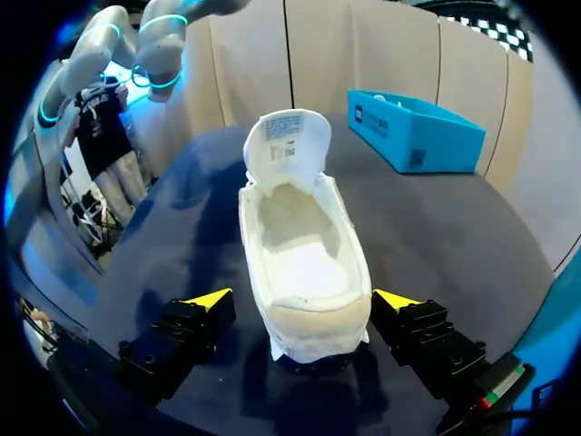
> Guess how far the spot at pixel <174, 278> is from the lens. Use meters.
0.219 m
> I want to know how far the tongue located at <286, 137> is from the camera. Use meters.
0.154 m
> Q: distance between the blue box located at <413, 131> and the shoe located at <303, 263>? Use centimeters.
32.3 cm
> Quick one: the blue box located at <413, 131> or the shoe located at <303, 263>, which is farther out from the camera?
The blue box
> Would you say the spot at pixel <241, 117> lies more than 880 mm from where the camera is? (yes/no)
Yes
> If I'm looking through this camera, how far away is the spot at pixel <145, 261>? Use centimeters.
24.1 cm
